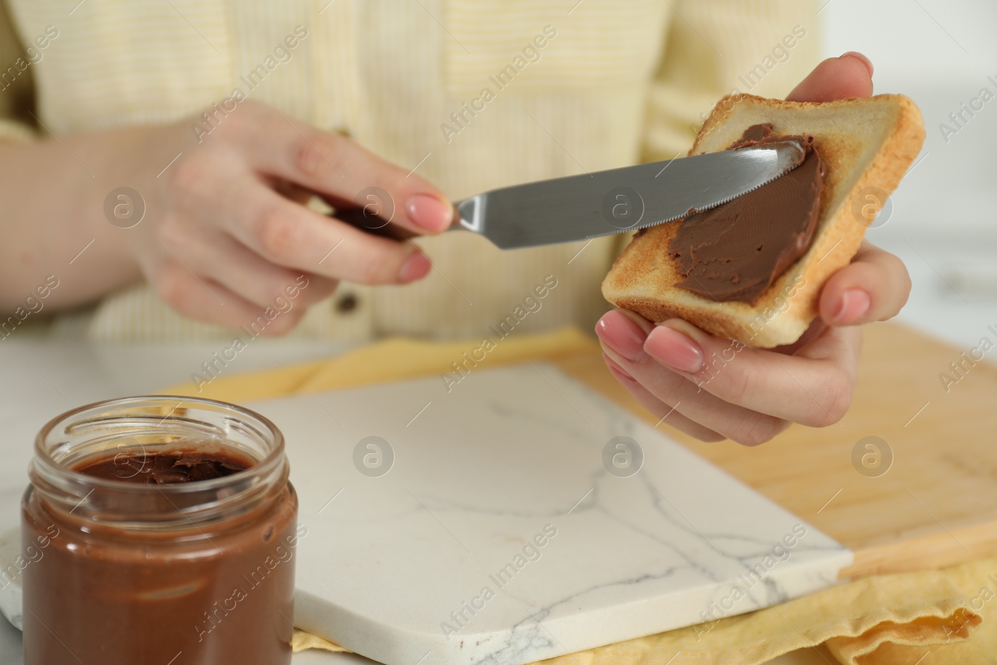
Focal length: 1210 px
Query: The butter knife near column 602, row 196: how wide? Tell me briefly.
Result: 2.2 centimetres or so.
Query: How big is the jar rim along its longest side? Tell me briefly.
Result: About 6.8 centimetres.
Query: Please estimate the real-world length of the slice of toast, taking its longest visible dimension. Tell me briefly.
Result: About 11.1 centimetres, I think.
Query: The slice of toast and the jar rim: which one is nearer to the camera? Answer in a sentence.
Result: The closer one is the jar rim.
